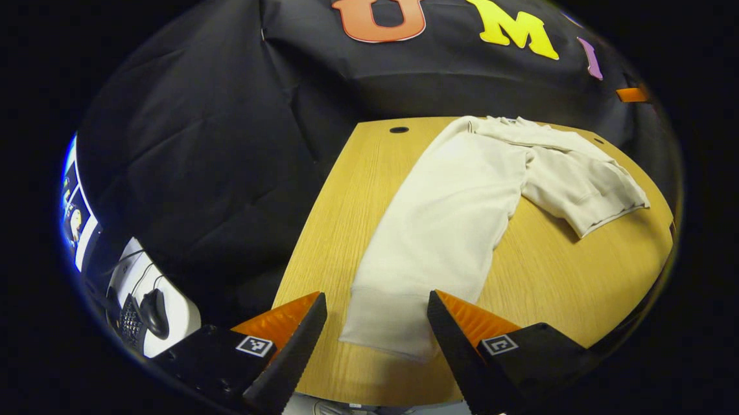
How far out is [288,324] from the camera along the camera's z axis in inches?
3.57

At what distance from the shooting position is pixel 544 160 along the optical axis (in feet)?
0.868

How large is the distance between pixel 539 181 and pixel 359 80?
60.6 centimetres

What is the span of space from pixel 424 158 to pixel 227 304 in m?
0.938

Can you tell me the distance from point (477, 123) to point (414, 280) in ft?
1.445

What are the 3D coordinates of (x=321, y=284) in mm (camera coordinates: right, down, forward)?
(-46, 82, 179)

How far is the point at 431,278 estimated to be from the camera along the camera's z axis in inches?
6.25

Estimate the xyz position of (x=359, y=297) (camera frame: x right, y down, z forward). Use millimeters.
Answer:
(-9, 82, 153)

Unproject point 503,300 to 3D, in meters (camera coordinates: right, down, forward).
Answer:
(0.112, 0.090, 0.131)

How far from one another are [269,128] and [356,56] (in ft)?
1.262

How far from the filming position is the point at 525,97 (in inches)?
18.28

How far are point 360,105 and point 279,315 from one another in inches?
27.82

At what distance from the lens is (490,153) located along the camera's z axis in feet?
1.020

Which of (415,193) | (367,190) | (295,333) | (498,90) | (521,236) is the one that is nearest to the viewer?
(295,333)

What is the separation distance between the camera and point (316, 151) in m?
0.746

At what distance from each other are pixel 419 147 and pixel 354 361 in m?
0.407

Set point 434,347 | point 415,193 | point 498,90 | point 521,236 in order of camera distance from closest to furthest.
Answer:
point 434,347 → point 521,236 → point 415,193 → point 498,90

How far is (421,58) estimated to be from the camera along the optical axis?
46.7cm

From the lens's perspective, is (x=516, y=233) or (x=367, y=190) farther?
(x=367, y=190)

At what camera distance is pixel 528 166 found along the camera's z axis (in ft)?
0.876

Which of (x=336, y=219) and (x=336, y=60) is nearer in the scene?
(x=336, y=219)

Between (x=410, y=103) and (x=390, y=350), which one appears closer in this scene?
(x=390, y=350)

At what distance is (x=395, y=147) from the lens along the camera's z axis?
41.3 centimetres
